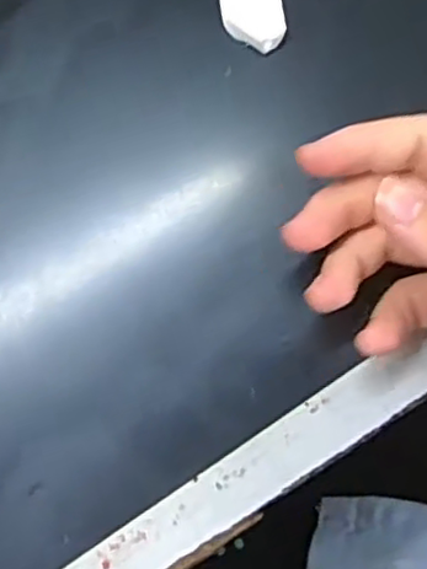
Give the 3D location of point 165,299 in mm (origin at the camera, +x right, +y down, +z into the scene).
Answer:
(-19, 5, 302)

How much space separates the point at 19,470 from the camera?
0.294m

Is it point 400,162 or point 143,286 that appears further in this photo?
point 143,286

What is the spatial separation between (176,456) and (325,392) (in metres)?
0.060

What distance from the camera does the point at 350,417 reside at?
29.4 centimetres

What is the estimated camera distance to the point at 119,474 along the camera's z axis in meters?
0.288

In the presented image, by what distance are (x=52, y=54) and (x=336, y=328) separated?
166mm

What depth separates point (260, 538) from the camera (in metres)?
0.500

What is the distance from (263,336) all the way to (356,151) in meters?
0.084

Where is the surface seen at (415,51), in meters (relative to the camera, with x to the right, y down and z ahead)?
(0.086, -0.100, 0.317)

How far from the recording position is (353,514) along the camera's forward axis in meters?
0.497

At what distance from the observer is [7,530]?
0.293 meters

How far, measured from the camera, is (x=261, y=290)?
302mm

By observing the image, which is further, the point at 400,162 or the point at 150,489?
the point at 150,489

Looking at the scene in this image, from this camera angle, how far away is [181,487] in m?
0.292

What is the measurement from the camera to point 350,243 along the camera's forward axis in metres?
0.272

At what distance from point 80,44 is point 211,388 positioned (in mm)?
155

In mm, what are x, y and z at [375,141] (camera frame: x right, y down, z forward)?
(54, -47, 249)

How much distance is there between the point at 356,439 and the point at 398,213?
103mm
